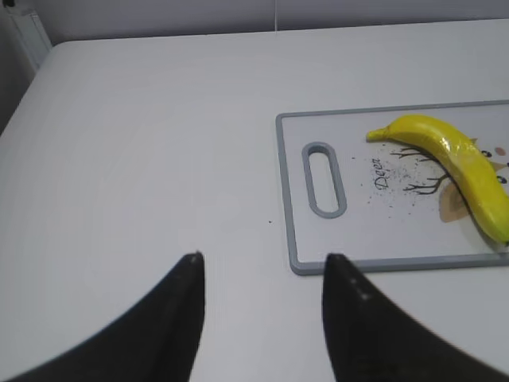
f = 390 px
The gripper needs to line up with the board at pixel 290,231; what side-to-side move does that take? right by 31mm
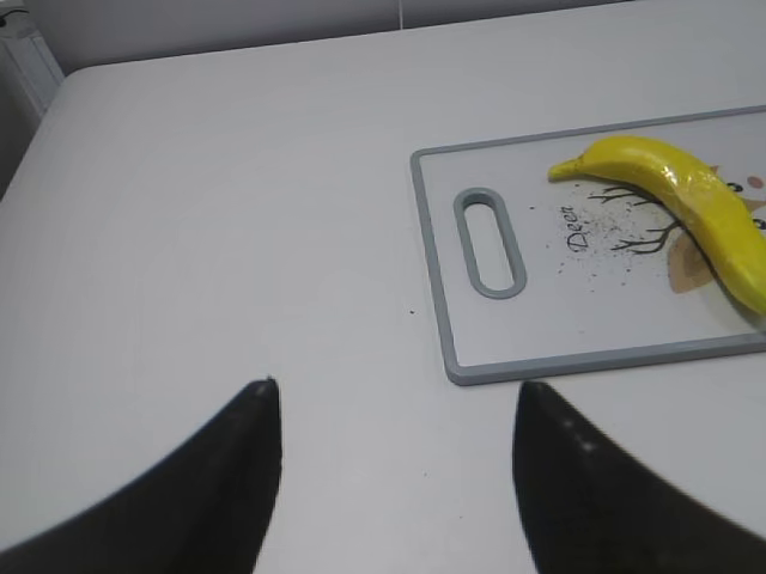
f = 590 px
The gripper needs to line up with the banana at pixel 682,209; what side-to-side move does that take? right by 206mm
